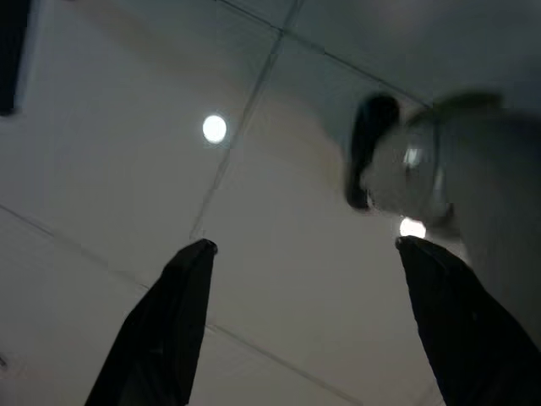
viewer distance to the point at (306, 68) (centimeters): 54.1
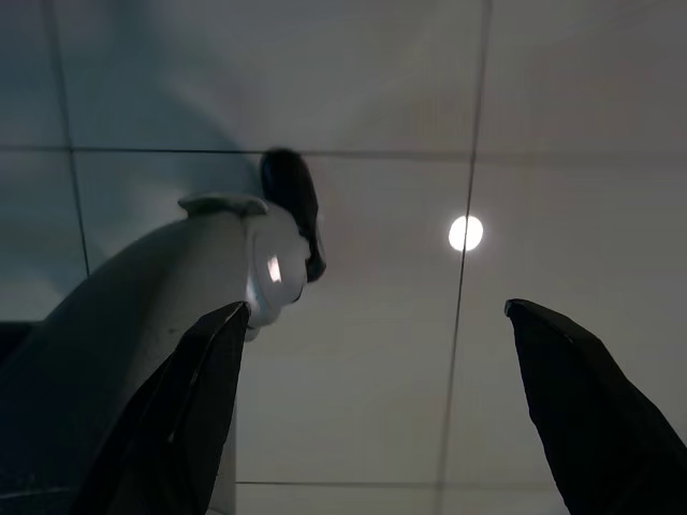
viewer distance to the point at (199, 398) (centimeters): 7.8
